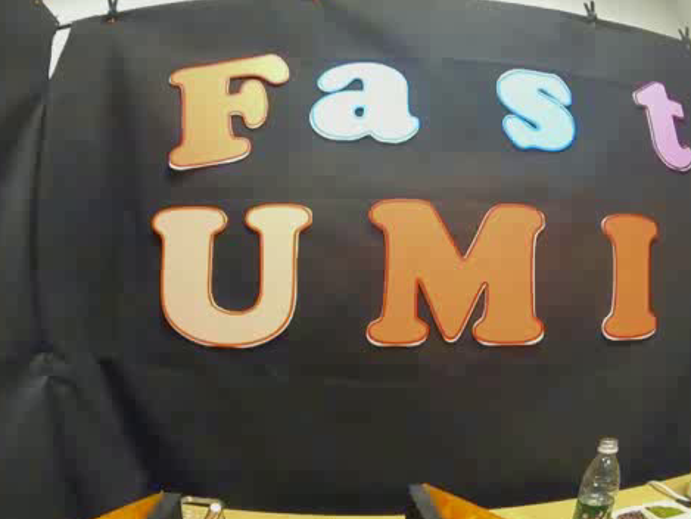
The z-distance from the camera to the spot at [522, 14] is 1.25 m.
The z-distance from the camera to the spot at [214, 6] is 1.23 m.
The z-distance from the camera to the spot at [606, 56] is 1.21 m.
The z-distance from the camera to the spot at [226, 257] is 1.00 m.
